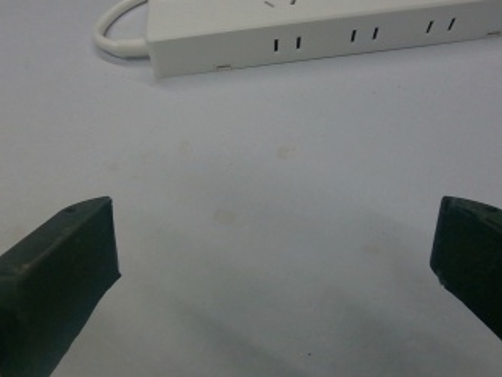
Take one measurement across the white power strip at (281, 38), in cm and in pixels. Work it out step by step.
True size ≈ 19.1 cm
Edges: (146, 38), (477, 38)
Size in the image = 477 - 146 = 331 px
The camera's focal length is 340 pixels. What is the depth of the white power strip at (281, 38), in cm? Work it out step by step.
Depth = focal length * true size / size in the image = 340 * 19.1 / 331 = 19.6 cm
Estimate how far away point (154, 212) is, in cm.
14.7
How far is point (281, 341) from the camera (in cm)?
11.4
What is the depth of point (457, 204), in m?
0.083
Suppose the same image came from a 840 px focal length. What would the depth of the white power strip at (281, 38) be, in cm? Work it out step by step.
Depth = focal length * true size / size in the image = 840 * 19.1 / 331 = 48.5 cm
